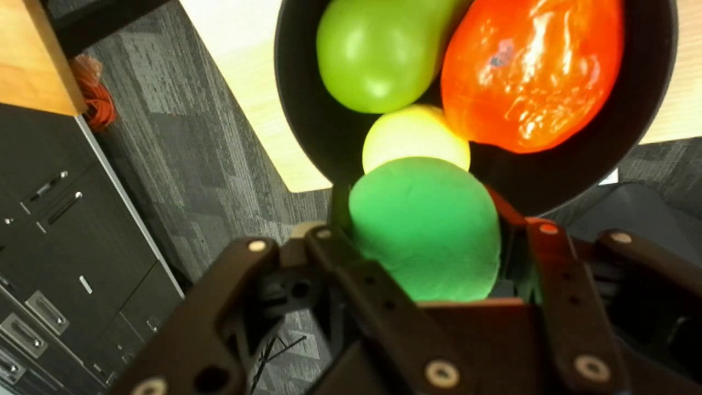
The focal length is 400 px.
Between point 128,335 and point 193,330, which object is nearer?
point 193,330

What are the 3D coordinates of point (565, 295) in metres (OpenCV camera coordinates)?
(0.046, 0.021, 0.087)

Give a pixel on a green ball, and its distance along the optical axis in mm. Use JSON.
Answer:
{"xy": [425, 236], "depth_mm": 131}

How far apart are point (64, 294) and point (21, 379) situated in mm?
276

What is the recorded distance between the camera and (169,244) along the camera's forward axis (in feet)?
5.950

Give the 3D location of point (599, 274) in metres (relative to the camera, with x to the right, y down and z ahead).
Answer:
(0.070, 0.021, 0.113)

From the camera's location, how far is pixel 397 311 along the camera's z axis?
83 mm

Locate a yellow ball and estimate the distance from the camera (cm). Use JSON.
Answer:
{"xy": [414, 134], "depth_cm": 20.6}

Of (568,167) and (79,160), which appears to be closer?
(568,167)

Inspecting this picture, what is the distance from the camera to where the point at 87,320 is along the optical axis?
1483 millimetres

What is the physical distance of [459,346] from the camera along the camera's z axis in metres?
0.082

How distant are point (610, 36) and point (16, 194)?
5.057ft

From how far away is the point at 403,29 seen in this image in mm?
183

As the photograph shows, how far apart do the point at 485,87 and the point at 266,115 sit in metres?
0.179

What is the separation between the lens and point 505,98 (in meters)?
0.167

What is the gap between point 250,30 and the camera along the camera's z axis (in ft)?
0.860

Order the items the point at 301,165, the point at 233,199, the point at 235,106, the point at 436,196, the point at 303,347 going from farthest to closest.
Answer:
the point at 303,347, the point at 233,199, the point at 235,106, the point at 301,165, the point at 436,196

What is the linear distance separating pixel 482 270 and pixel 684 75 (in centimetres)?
17.7

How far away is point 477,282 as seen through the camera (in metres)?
0.131
